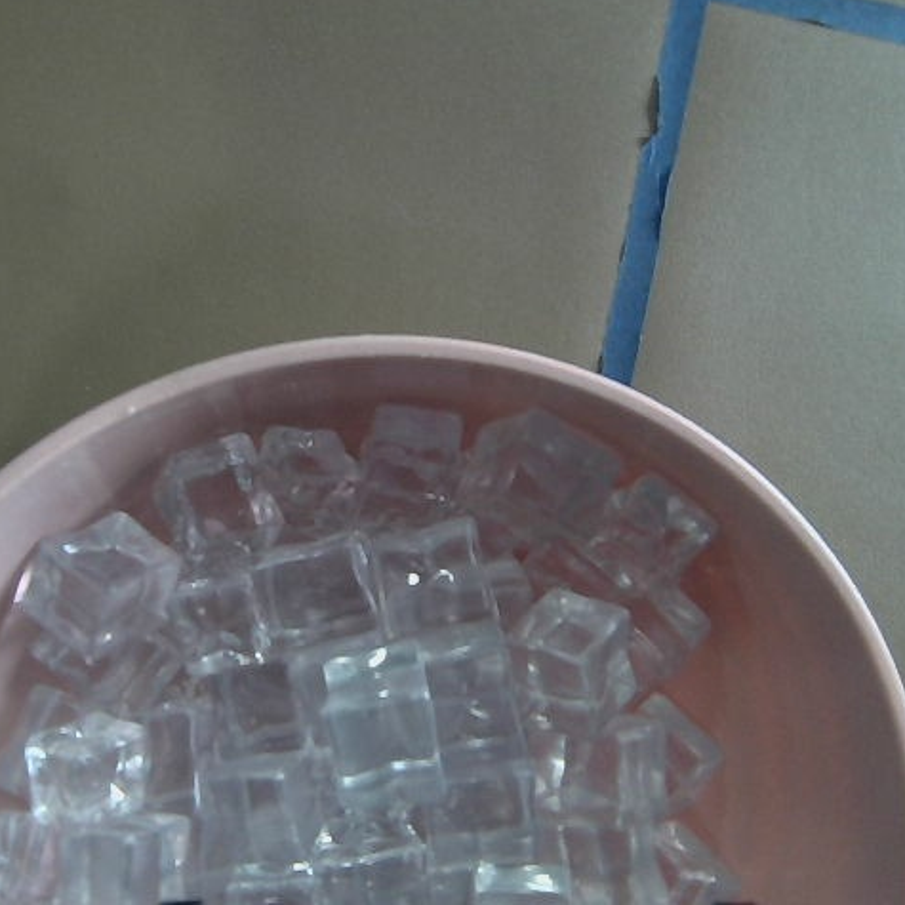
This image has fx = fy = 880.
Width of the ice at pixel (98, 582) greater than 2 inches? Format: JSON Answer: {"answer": false}
